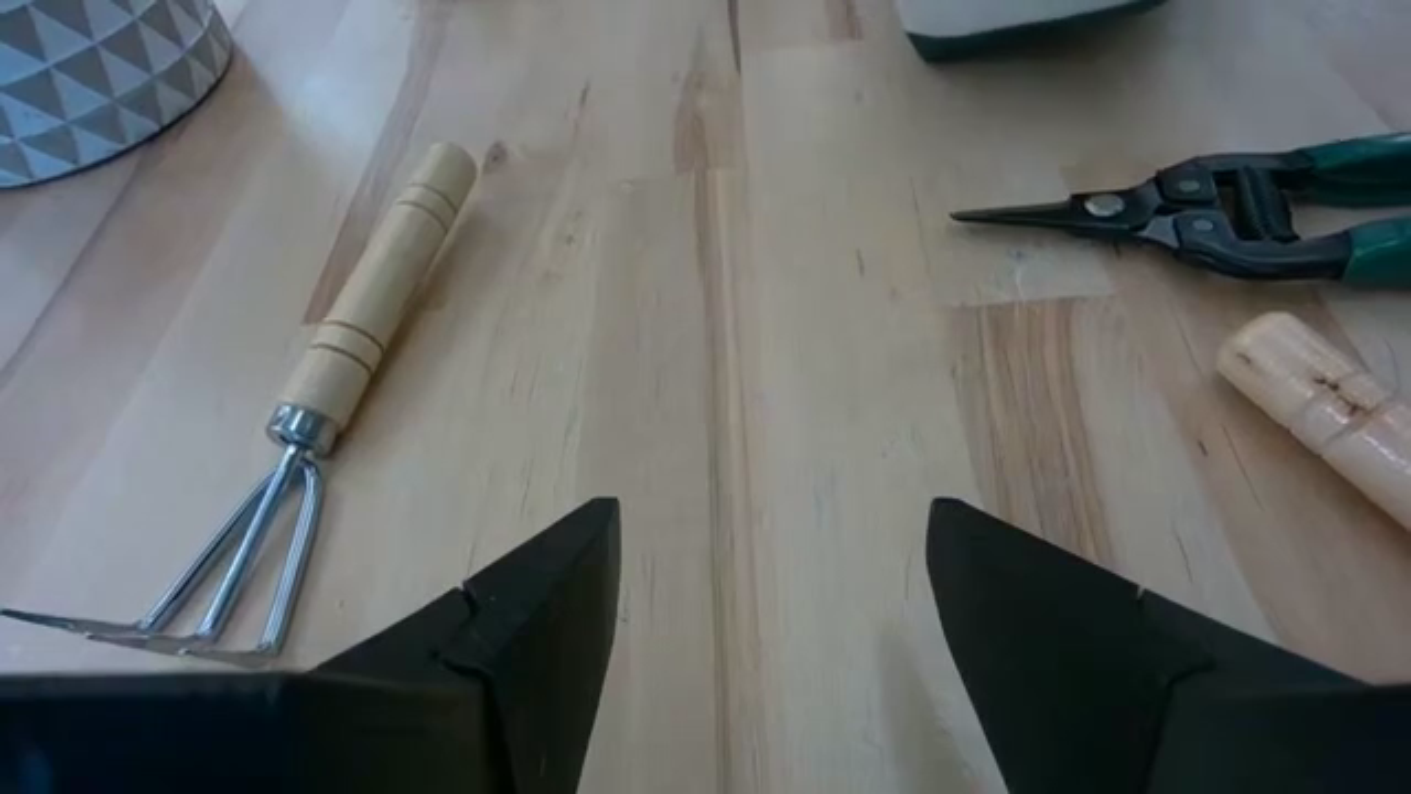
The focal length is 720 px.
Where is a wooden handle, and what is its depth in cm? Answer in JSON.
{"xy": [1319, 395], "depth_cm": 13.7}
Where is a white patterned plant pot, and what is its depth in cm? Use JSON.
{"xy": [111, 62], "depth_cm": 25.6}
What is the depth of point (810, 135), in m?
0.224
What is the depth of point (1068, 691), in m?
0.072
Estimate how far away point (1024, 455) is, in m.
0.153
